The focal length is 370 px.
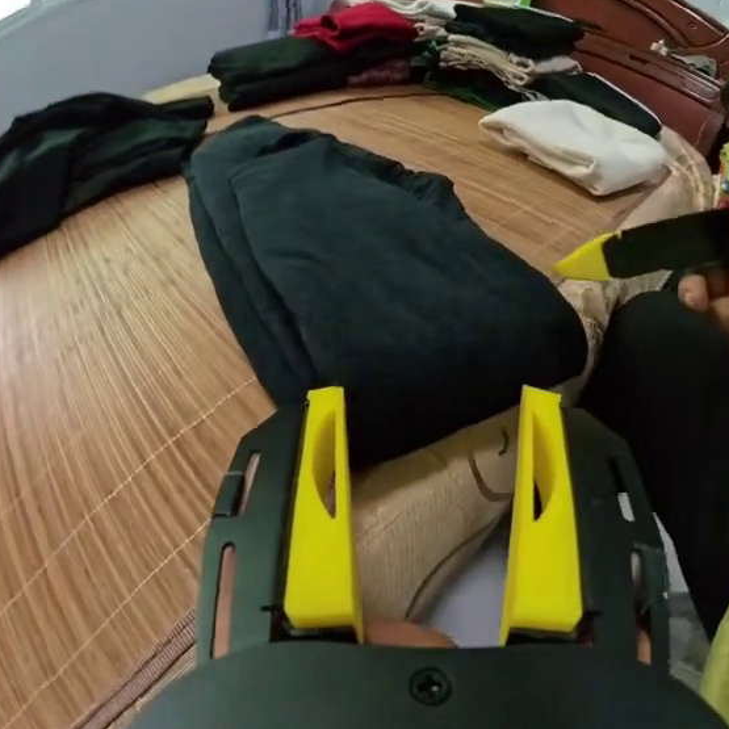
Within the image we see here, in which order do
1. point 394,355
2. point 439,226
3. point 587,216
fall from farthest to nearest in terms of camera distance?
point 587,216 → point 439,226 → point 394,355

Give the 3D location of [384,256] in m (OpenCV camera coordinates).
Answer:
(0.015, -0.091, 0.307)

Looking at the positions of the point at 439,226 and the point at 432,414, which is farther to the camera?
the point at 439,226

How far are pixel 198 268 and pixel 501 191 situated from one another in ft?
1.53

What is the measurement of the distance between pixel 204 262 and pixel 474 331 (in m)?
0.33

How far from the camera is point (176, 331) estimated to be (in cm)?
34.7

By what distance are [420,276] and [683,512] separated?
344 millimetres

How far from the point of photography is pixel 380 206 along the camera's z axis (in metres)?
0.36

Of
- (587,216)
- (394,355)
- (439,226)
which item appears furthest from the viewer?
(587,216)

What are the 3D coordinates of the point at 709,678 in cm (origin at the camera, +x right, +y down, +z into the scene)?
(20.3, 19.1, 10.2)

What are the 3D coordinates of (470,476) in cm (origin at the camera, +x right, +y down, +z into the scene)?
(8.2, 8.7, 27.3)

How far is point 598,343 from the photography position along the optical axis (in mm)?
385

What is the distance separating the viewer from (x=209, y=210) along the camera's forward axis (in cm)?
43.4

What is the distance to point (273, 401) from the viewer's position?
0.29 m

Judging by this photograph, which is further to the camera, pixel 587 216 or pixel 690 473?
pixel 587 216

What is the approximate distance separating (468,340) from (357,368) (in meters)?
0.08

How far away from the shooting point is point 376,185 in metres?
0.40

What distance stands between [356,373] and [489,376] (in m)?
0.09

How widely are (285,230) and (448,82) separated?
44.25 inches

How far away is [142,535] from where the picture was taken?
0.23 m

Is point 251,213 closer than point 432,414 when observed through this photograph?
No

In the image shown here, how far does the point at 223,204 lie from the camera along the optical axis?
1.398 feet

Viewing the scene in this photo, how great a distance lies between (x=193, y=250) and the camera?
0.44 meters
